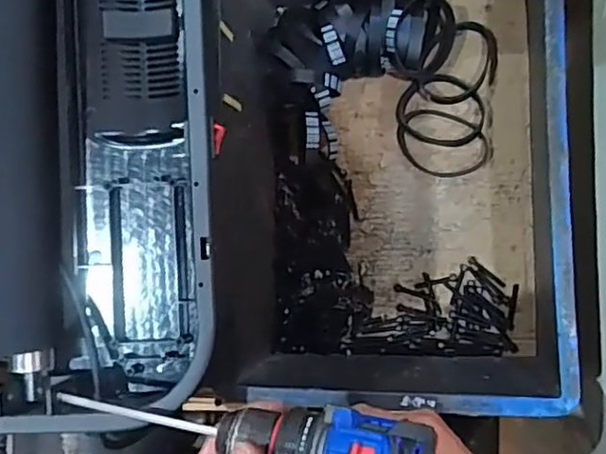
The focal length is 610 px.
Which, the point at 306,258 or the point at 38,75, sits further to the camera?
the point at 306,258

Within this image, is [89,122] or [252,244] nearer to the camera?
[89,122]

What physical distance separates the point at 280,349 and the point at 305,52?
35.1cm

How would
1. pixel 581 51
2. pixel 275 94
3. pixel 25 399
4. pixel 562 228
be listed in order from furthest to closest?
1. pixel 275 94
2. pixel 581 51
3. pixel 562 228
4. pixel 25 399

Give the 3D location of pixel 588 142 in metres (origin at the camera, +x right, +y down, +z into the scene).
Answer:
(0.310, -0.092, 0.631)

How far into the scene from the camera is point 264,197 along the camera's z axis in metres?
0.74

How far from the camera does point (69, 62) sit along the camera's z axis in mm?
483

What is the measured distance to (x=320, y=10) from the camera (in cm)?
68.4

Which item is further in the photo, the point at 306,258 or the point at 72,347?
the point at 306,258

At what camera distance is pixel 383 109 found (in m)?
0.73

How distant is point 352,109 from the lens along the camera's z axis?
2.465 ft

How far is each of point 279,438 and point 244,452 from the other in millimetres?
24

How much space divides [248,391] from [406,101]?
371 mm

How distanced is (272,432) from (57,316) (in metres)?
0.21

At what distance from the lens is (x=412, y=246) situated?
0.73 m

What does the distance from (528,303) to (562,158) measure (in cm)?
22.1

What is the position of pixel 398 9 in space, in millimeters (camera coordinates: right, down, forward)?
(104, -235, 637)

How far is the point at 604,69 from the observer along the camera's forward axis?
0.57 metres

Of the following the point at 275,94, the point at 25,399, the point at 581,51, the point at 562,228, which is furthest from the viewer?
the point at 275,94

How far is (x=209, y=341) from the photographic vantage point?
0.43 m

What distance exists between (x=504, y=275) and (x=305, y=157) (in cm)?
27.8

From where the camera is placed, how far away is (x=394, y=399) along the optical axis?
1.887 ft

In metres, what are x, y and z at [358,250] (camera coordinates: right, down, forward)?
(0.070, 0.029, 0.747)
